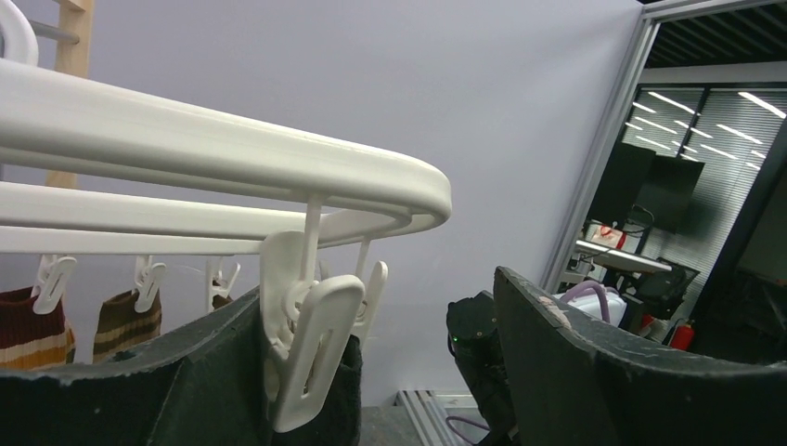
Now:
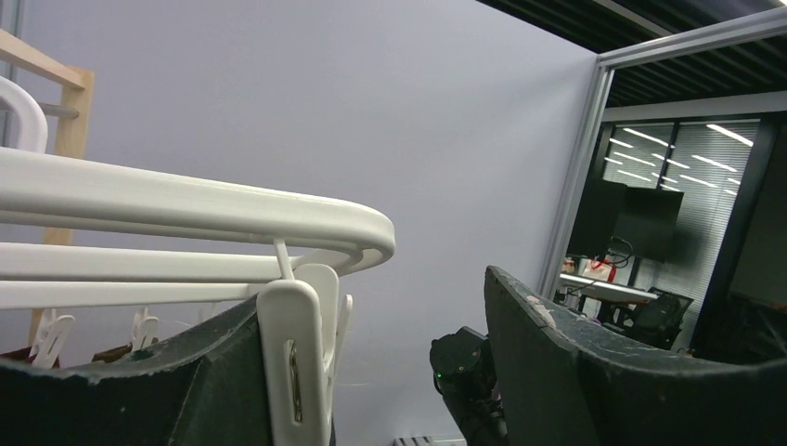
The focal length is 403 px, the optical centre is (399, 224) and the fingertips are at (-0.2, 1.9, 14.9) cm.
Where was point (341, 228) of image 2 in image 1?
[398, 189]
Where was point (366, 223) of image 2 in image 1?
[426, 184]
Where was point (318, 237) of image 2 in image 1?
[369, 198]
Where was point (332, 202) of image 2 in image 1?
[391, 156]
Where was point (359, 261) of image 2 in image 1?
[405, 226]
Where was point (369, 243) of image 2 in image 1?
[425, 208]
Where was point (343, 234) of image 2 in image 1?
[399, 197]
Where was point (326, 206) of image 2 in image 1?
[384, 161]
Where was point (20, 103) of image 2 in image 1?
[6, 16]
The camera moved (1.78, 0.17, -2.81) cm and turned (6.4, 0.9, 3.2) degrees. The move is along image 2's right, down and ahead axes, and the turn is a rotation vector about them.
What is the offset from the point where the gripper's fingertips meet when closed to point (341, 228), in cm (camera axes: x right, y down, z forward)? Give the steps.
In image 1: (398, 189)
Lens distortion: small
With the camera's turn undone = (398, 189) rotated by (-6.4, -0.9, -3.2) degrees = (391, 234)
Disparity in x = 391 - 341 = 50 px
Pixels from centre = 391 - 399 = -8 px
Depth = (focal length * move right - pixels from centre * move ahead) / disparity = (403 * 1.78 - (-8) * (-2.81)) / 50 = (717.34 - 22.48) / 50 = 694.86 / 50 = 13.9 cm
Right of the camera = (x - centre x) * depth / focal length = (341 - 399) * 13.9 / 403 = -2.0 cm
Down from the camera = (y - centre y) * depth / focal length = (228 - 224) * 13.9 / 403 = 0.1 cm
Offset = (right, down, depth) - fingertips = (-2.0, 0.1, 13.9) - (-0.2, 1.9, 14.9) = (-1.8, -1.8, -1.0) cm
Between the fingers? no
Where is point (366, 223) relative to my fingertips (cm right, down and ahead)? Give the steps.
In image 1: (426, 184)
Lens distortion: small
With the camera's turn undone = (426, 184) rotated by (-6.4, -0.9, -3.2) degrees = (419, 228)
Disparity in x = 419 - 366 = 53 px
Pixels from centre = 419 - 399 = 20 px
Depth = (focal length * move right - pixels from centre * move ahead) / disparity = (403 * 1.78 - 20 * (-2.81)) / 53 = (717.34 - (-56.2)) / 53 = 773.54 / 53 = 14.6 cm
Right of the camera = (x - centre x) * depth / focal length = (366 - 399) * 14.6 / 403 = -1.2 cm
Down from the camera = (y - centre y) * depth / focal length = (223 - 224) * 14.6 / 403 = 0.0 cm
Offset = (right, down, depth) - fingertips = (-1.2, 0.0, 14.6) - (-0.2, 1.9, 14.9) = (-1.0, -1.9, -0.3) cm
Between the fingers? maybe
